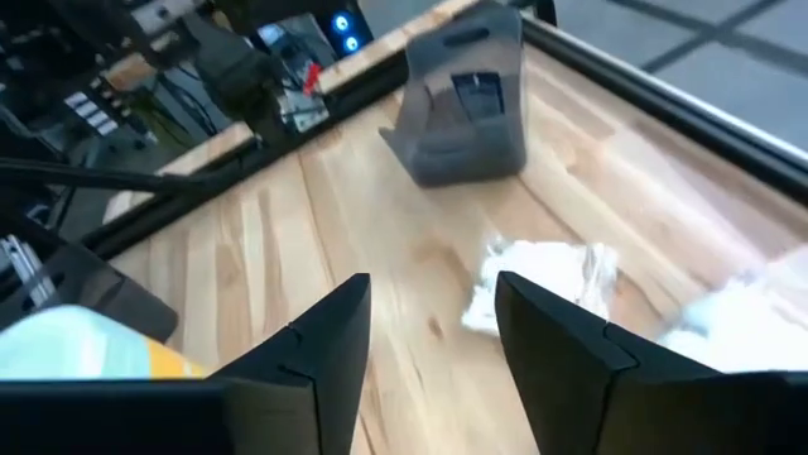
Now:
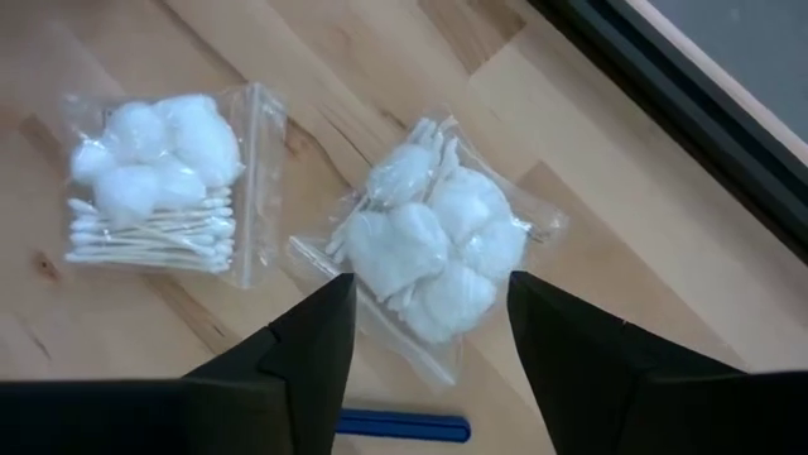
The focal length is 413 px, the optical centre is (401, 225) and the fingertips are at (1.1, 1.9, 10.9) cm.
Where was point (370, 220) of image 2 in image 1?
[686, 337]
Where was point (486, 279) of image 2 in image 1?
out of view
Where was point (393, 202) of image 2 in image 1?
[706, 327]
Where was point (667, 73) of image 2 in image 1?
out of view
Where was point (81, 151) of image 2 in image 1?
[487, 259]
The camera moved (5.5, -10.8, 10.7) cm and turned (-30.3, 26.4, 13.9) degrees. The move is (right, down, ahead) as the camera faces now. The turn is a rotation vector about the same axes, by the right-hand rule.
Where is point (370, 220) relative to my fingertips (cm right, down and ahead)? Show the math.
Match in image 1: (686, 337)
Lens distortion: small
Corrected for the turn = (686, 337) rotated by (30.3, -26.4, -13.9) degrees = (454, 70)
Disparity in y = 70 - 220 = -150 px
Pixels from centre = 70 - 225 = -155 px
Depth = (focal length × move down - pixels from centre × move ahead) / disparity = (413 × (-10.8) - (-155) × 10.7) / (-150) = (-4460.4 - (-1658.5)) / (-150) = -2801.9 / (-150) = 18.7 cm
Right of the camera = (x - centre x) × depth / focal length = (370 - 401) × 18.7 / 413 = -1.4 cm
Down from the camera = (y - centre y) × depth / focal length = (220 - 225) × 18.7 / 413 = -0.2 cm
From the fingertips = (right, down, depth) - fingertips = (-1.4, -0.2, 18.7) - (1.1, 1.9, 10.9) = (-2.5, -2.1, 7.8) cm
If I closed now, would that point be between the fingertips? no
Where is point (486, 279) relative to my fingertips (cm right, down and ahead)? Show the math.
Match in image 1: out of view, so can't triangulate
Depth by eye ≈ 18.1 cm
Right of the camera = (x - centre x) × depth / focal length = (486 - 401) × 18.1 / 413 = 3.7 cm
Down from the camera = (y - centre y) × depth / focal length = (279 - 225) × 18.1 / 413 = 2.4 cm
From the fingertips = (right, down, depth) - fingertips = (3.7, 2.4, 18.1) - (1.1, 1.9, 10.9) = (2.6, 0.5, 7.2) cm
If I closed now, would that point be between the fingertips? no
